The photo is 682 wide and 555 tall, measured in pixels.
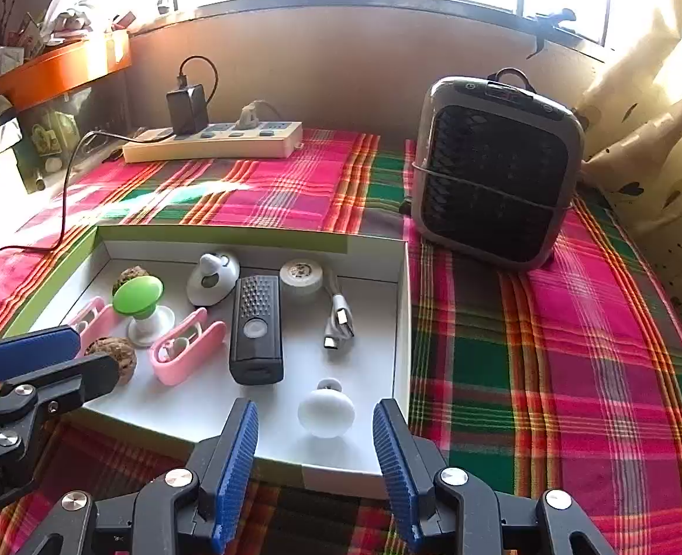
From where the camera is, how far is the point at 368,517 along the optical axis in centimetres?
13.1

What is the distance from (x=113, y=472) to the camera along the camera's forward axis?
0.443ft

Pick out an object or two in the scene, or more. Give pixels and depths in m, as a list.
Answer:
- white knob (326, 413): 0.148 m
- orange tray (64, 69): 0.355 m
- green-topped knob (137, 294): 0.186 m
- grey heater (495, 183): 0.223 m
- power strip (216, 140): 0.408 m
- black remote (257, 329): 0.180 m

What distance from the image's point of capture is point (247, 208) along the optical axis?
0.316m

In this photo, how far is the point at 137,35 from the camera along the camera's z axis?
1.555 feet

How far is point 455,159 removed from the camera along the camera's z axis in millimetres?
229

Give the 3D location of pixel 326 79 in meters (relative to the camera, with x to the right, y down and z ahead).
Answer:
(-0.016, -0.307, 0.497)

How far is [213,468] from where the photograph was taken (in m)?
0.075

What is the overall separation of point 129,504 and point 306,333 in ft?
0.496

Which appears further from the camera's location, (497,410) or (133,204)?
(133,204)

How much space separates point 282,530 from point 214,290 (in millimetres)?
142

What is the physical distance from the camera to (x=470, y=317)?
22.5 centimetres

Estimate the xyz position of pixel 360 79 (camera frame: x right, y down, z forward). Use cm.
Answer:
(3.3, -29.9, 48.7)

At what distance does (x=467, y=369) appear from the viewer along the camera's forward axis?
0.195 meters

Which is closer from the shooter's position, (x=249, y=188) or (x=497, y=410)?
(x=497, y=410)

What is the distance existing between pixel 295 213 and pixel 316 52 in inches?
13.15

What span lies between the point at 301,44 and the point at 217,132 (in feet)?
0.666

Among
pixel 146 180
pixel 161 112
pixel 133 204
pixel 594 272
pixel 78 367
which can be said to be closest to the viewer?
pixel 78 367
